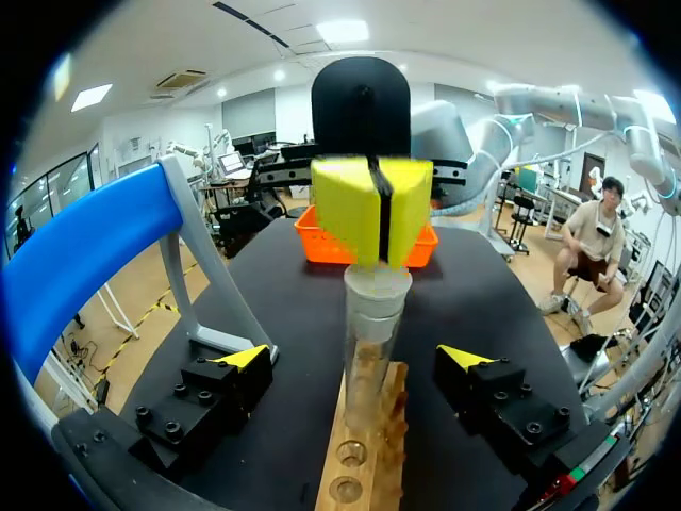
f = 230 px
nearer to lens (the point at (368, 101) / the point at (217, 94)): point at (368, 101)
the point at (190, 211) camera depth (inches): 6.7
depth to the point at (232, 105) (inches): 166.3
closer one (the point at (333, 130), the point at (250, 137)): point at (333, 130)
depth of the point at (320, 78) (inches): 4.3
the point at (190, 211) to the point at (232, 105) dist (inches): 257.5
